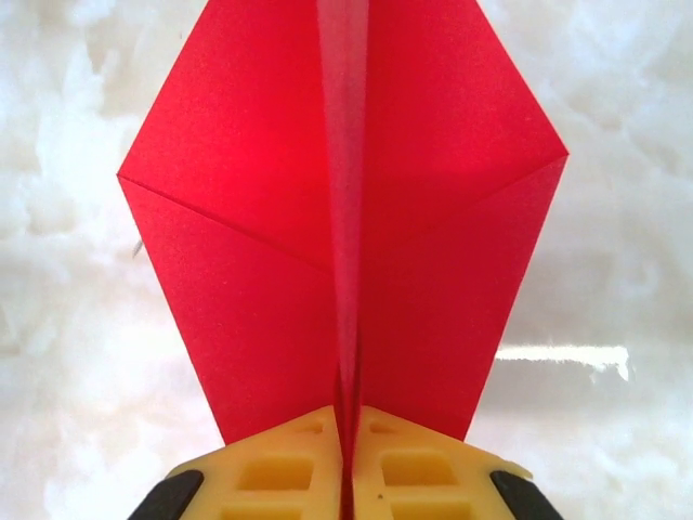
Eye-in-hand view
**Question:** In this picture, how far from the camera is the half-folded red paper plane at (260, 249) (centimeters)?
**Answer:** 9.6 cm

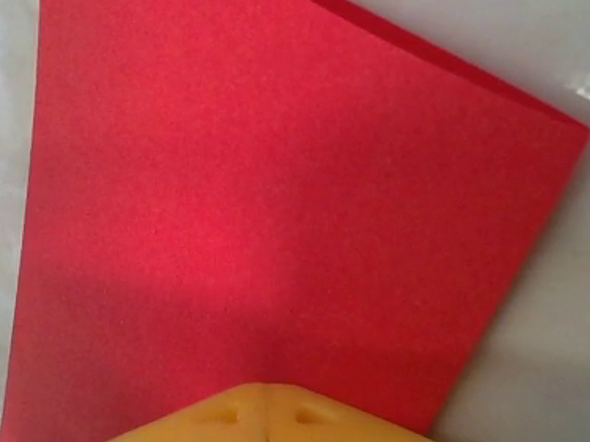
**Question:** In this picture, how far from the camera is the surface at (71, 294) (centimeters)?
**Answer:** 12.3 cm

